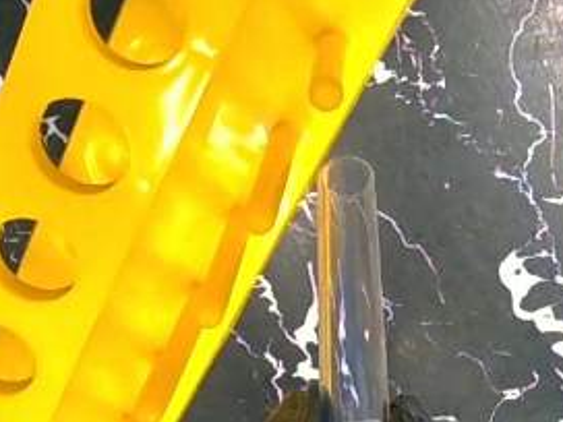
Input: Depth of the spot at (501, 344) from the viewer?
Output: 29.2 cm from the camera.
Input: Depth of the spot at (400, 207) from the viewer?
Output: 27.7 cm from the camera.
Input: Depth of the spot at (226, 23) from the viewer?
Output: 17.0 cm from the camera.
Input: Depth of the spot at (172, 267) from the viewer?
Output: 28.0 cm from the camera.
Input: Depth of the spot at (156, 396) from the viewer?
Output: 22.7 cm from the camera.
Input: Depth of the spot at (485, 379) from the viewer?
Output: 29.9 cm from the camera.
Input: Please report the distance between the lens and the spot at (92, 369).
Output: Roughly 30.0 cm from the viewpoint.
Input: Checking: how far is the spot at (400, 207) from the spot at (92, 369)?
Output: Roughly 12.7 cm in a straight line.
